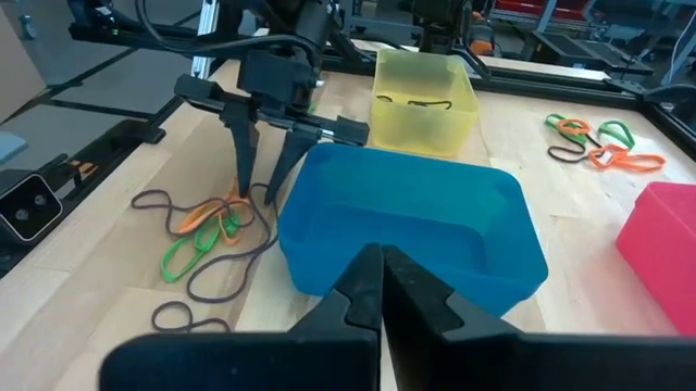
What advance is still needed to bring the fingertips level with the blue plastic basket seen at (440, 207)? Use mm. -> 221
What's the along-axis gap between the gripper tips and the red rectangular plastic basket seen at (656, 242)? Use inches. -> 6.9
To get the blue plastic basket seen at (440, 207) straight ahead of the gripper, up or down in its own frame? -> down
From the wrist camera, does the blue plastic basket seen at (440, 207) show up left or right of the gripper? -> right
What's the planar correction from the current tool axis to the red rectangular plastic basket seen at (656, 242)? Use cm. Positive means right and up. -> (+25.6, -8.8)
